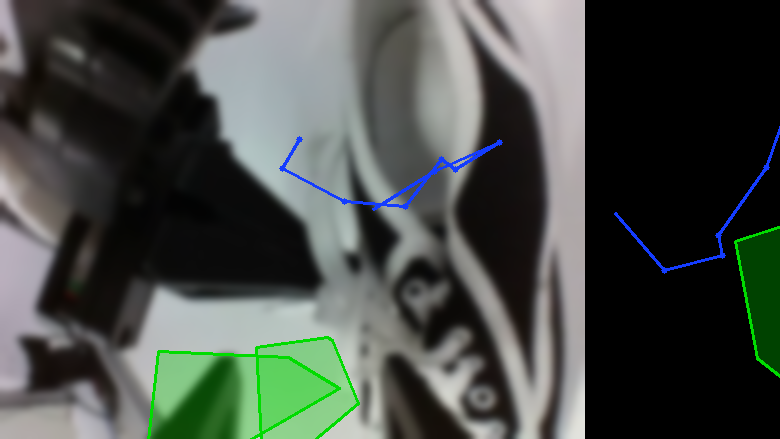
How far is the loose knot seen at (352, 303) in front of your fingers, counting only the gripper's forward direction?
around 19mm

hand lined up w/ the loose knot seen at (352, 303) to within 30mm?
yes

